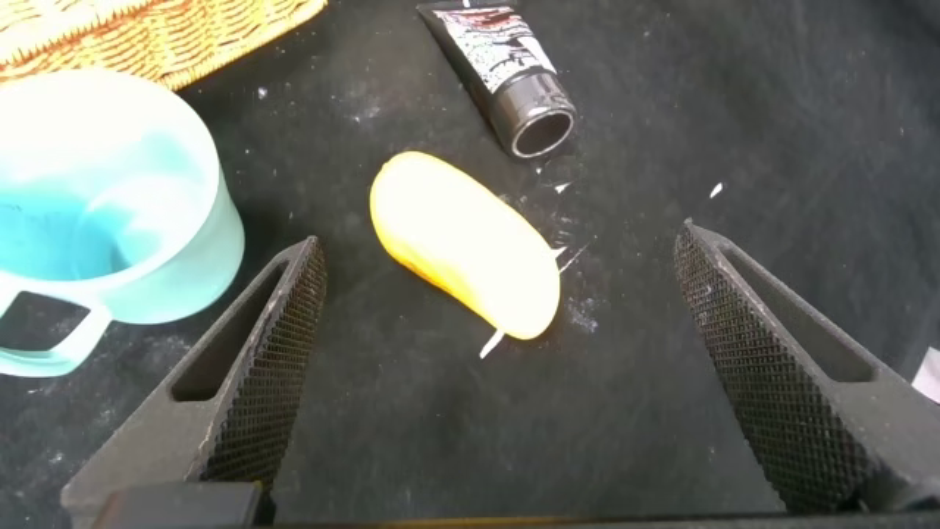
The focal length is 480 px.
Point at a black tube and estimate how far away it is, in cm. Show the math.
Location: (501, 63)
Endpoints: (467, 89), (539, 44)
Size in pixels = √((539 − 467)² + (89 − 44)²) = 85 px
Real size ≈ 5.3 cm
Distance = focal length × real size ÷ size in pixels = 480 × 5.3 ÷ 85 = 29.9 cm
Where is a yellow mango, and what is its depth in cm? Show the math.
Location: (461, 240)
Endpoints: (376, 179), (558, 303)
Size in pixels = √((558 − 376)² + (303 − 179)²) = 220 px
Real size ≈ 11.6 cm
Distance = focal length × real size ÷ size in pixels = 480 × 11.6 ÷ 220 = 25.3 cm
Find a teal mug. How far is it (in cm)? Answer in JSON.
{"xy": [122, 234], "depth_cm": 23.6}
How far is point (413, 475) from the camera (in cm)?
23.9
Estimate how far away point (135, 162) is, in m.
0.210
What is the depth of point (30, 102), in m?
0.158
